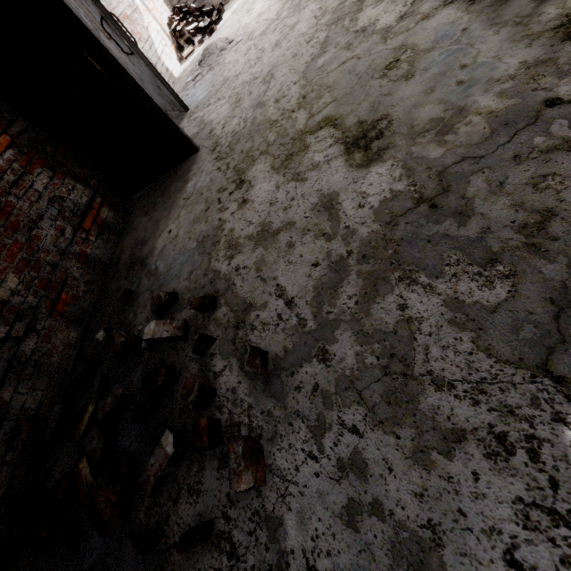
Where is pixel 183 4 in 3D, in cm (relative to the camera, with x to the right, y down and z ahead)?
(-241, -663, 674)

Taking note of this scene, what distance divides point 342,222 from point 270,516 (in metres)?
1.44

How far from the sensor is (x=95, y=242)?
3098mm

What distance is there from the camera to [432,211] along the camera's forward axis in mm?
1387

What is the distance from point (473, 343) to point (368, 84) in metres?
2.08

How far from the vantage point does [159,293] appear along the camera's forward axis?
2.15 metres

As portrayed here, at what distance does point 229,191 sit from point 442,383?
7.11ft

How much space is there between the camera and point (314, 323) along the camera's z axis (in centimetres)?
144

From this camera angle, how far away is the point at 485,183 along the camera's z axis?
4.31ft

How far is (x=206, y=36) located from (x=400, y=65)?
603 cm

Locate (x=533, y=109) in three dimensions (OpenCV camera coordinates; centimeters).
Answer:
(118, -84, 136)

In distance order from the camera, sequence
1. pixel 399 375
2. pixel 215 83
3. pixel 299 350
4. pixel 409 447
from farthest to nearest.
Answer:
pixel 215 83
pixel 299 350
pixel 399 375
pixel 409 447

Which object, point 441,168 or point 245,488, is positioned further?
point 441,168

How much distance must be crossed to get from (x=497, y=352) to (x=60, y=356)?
3088mm

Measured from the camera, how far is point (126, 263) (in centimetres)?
293

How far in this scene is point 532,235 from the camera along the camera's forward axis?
43.9 inches

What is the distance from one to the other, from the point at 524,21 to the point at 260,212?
1.90 metres

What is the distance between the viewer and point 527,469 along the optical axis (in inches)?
32.9

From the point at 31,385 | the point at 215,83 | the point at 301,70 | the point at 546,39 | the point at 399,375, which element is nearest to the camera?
the point at 399,375

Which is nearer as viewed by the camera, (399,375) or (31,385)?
(399,375)

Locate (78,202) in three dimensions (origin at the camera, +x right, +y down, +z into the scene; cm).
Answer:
(-223, -90, 309)

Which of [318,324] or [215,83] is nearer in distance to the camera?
[318,324]

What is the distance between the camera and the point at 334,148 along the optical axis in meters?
2.02
